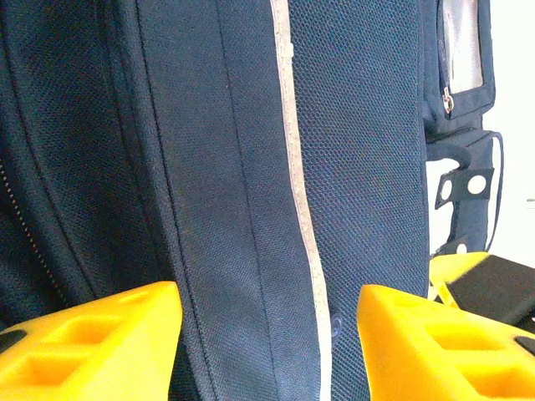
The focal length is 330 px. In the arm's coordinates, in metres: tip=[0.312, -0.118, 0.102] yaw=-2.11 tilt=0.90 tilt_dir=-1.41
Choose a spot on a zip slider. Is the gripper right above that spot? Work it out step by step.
Zip slider: pixel (446, 98)
Spot straight below the gripper: (228, 287)
Error right in the picture ≈ 0.179 m
Error up in the picture ≈ 0.102 m
Picture right, in the arm's axes = (cos(yaw), sin(yaw)) = (cos(-2.11), sin(-2.11)) = (-0.513, -0.858)
Picture up, in the arm's axes = (-sin(yaw), cos(yaw)) = (0.858, -0.513)
Move = error right × picture right + error up × picture up = 0.179 × (-0.513, -0.858) + 0.102 × (0.858, -0.513) = (-0.004, -0.206) m
Target = tip + move = (0.312, -0.118) + (-0.004, -0.206) = (0.308, -0.324) m
Distance to move = √((-0.004)² + (-0.206)²) = 0.206 m
Lined up (within 0.02 m)? 0.206 ≥ 0.02, so no
